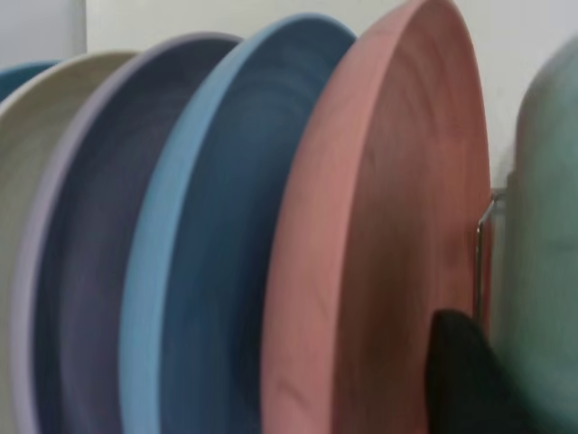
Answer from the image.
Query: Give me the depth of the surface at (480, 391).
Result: roughly 0.093 m
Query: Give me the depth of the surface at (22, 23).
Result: roughly 0.580 m
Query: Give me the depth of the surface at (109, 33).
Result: roughly 0.482 m
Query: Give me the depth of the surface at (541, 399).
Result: roughly 0.112 m
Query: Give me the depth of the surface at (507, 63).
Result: roughly 0.289 m
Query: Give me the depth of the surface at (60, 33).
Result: roughly 0.594 m
